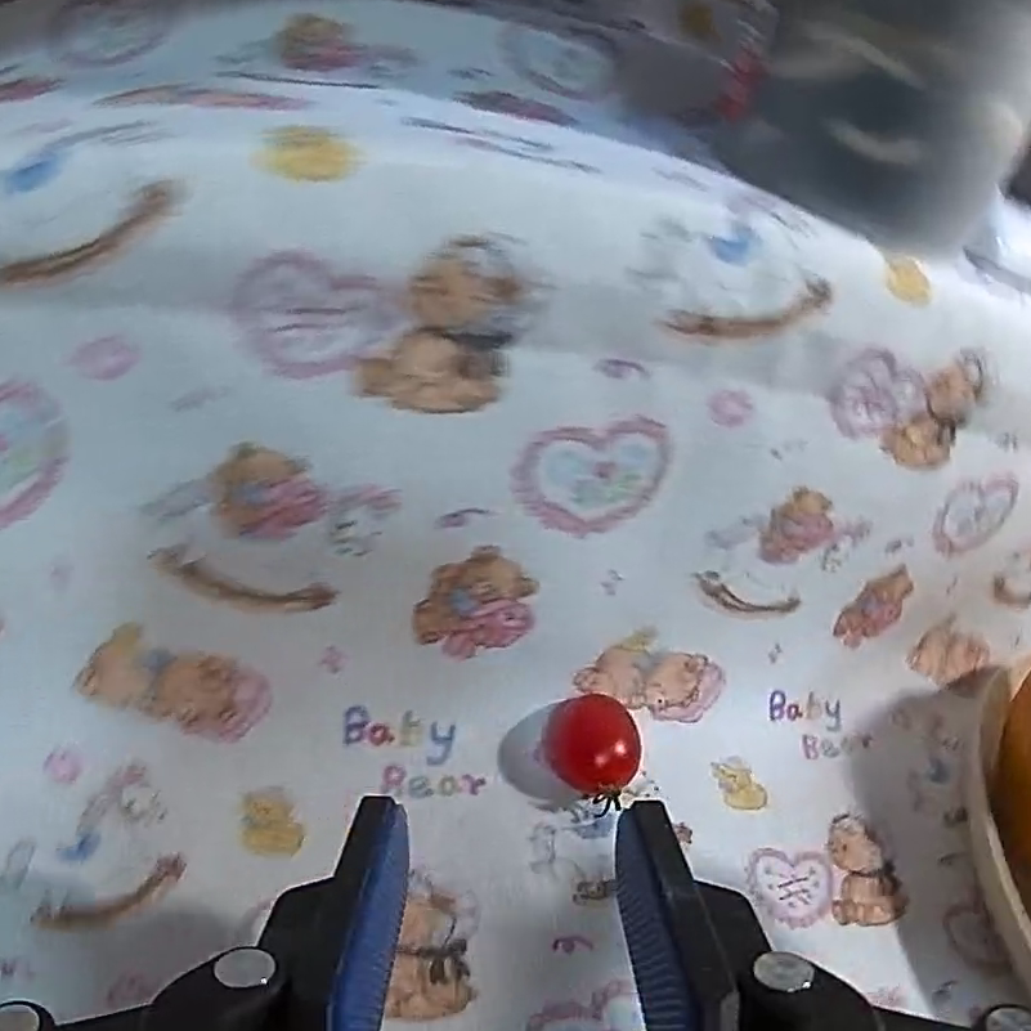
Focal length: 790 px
### Which object lies further away from the lens, the bear-print cloth or the small red cherry tomato?
The small red cherry tomato

### Estimate the distance that separates the bear-print cloth near [210, 409] and the small red cherry tomato near [588, 742].
12cm

